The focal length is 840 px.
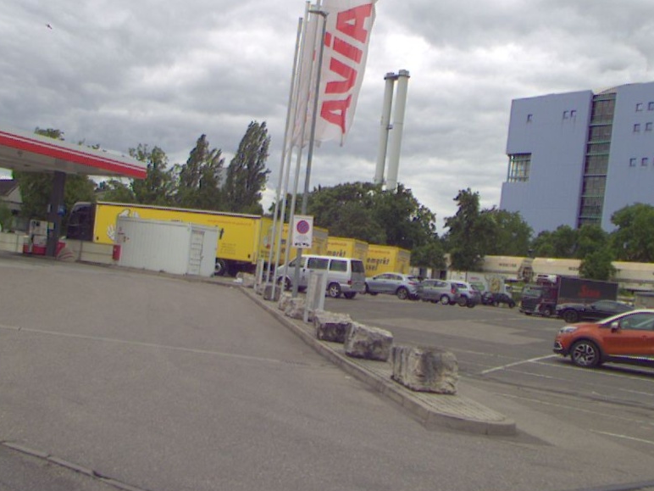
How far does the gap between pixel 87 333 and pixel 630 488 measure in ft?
30.3

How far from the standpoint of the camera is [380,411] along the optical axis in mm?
9423

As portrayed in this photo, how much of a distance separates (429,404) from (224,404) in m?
2.50

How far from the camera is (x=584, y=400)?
14613 millimetres

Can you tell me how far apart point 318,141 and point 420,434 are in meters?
18.8

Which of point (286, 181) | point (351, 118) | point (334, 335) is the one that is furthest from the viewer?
point (286, 181)

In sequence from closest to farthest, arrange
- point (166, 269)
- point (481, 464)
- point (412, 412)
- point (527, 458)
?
point (481, 464) < point (527, 458) < point (412, 412) < point (166, 269)

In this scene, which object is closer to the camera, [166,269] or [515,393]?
[515,393]

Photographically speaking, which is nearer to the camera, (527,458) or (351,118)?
(527,458)

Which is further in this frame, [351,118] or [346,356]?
[351,118]

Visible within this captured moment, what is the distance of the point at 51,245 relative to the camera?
44.2 meters

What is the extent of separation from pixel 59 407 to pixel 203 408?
4.69 feet

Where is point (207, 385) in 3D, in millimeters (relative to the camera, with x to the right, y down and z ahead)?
(-1416, 1585, 9696)

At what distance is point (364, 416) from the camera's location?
351 inches

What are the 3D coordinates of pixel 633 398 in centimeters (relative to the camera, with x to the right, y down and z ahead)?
(575, 278, 1608)

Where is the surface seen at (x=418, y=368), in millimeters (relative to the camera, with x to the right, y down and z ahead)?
(1148, 1503, 10646)

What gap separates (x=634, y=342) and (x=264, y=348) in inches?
381

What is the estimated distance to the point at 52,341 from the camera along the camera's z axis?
11.8 metres

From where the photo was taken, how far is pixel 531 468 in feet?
23.6

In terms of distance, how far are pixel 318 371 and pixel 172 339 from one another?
2988mm

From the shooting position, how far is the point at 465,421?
886cm

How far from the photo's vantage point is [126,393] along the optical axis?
8.50m

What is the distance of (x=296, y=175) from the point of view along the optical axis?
87.5 ft
